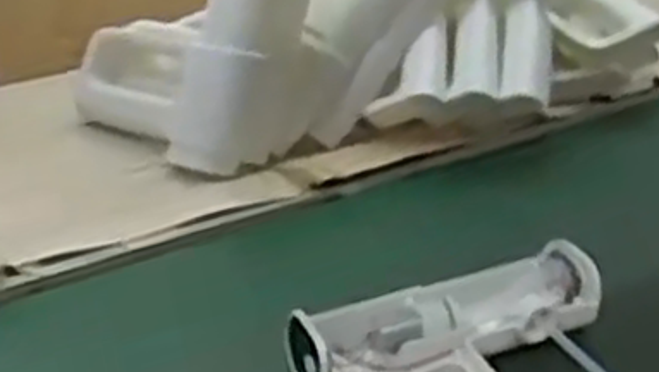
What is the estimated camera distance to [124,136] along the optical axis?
1050mm

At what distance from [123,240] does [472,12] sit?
0.396 metres

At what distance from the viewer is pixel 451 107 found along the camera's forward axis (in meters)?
1.035

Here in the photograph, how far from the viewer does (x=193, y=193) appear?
0.972 m

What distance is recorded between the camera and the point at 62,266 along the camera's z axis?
846 millimetres

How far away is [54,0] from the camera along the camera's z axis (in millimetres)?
1185

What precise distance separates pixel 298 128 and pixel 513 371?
0.349 metres

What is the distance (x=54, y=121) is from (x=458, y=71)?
369mm

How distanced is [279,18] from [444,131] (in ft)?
0.612

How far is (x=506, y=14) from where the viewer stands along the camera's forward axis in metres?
1.075

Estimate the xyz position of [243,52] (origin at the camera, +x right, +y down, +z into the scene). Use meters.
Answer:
(-0.070, -0.110, 0.966)

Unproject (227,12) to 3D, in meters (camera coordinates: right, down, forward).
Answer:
(-0.083, -0.143, 0.970)

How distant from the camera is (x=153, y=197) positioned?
972 mm

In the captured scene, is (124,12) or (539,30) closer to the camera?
(539,30)

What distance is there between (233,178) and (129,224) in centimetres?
10.5

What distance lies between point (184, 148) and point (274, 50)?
0.366 ft

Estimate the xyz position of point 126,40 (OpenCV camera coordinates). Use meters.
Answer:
(-0.182, -0.131, 1.065)

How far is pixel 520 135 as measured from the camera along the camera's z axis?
1.078 metres

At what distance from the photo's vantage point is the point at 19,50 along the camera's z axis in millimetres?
1174

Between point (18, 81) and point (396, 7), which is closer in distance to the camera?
point (396, 7)

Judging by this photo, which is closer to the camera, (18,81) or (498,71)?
(498,71)
